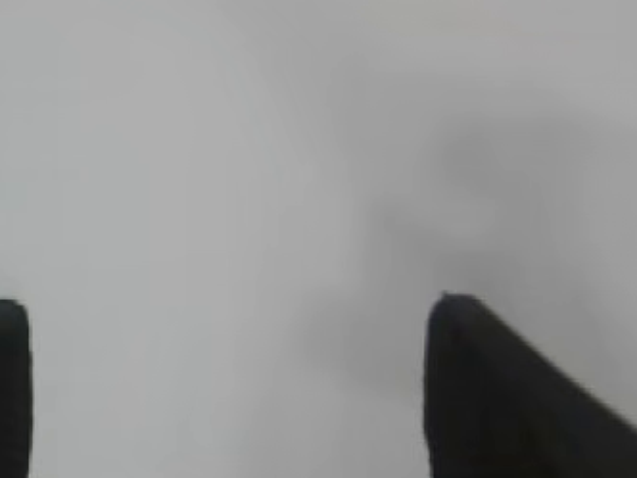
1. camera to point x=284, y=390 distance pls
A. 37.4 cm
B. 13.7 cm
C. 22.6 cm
A
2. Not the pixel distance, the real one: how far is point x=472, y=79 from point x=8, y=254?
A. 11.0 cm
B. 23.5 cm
B
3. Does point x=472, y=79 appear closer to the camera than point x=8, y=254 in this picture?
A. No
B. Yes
A
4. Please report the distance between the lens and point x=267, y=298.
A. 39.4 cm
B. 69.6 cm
A
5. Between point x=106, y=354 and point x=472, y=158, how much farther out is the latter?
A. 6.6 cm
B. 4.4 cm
A
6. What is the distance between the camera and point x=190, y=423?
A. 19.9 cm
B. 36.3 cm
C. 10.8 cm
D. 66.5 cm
B
